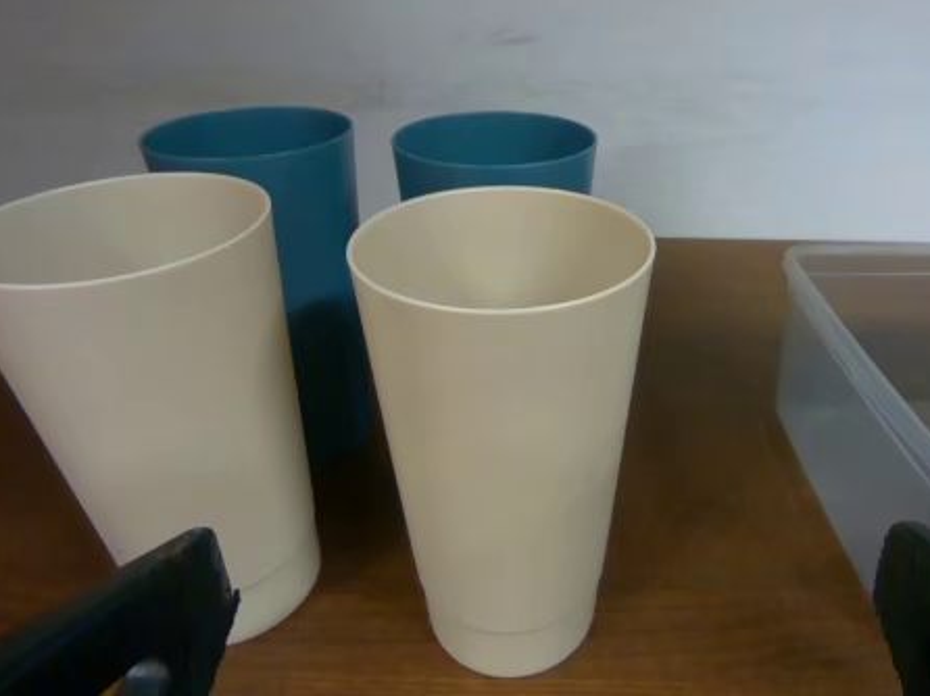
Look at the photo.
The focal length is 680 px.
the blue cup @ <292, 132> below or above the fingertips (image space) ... above
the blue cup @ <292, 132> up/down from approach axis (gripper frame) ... up by 1.0 centimetres
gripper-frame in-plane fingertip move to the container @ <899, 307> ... right by 19.3 centimetres, then down by 8.9 centimetres
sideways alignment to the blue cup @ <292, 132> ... left by 13.3 centimetres
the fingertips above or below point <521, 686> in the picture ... above
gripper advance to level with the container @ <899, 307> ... 27.8 centimetres
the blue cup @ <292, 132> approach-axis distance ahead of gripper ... 27.1 centimetres
